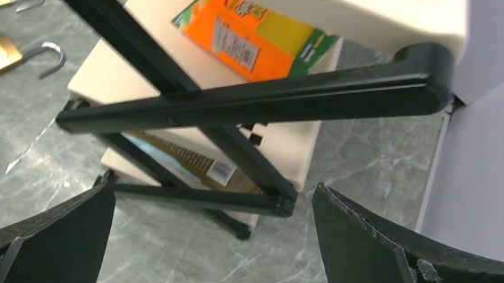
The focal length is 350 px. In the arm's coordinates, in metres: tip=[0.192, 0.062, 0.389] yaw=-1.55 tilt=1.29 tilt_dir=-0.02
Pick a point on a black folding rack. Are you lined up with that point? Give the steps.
Black folding rack: at (409, 86)
Spot straight below the gripper: (184, 270)
Gap right in the picture: about 0.076 m
Gap up in the picture: about 0.038 m
Picture right, in the arm's axes = (cos(yaw), sin(yaw)) = (cos(-1.55), sin(-1.55)) = (0.021, -1.000)
Picture up, in the arm's axes = (-sin(yaw), cos(yaw)) = (1.000, 0.021)
Move = gap right * picture right + gap up * picture up = 0.076 * (0.021, -1.000) + 0.038 * (1.000, 0.021) = (0.040, -0.075) m
Goal = tip + move = (0.192, 0.062) + (0.040, -0.075) = (0.232, -0.013) m
Length of the move = sqrt(0.040^2 + (-0.075)^2) = 0.085 m
Lined up (within 0.02 m)? 0.085 >= 0.02, so no
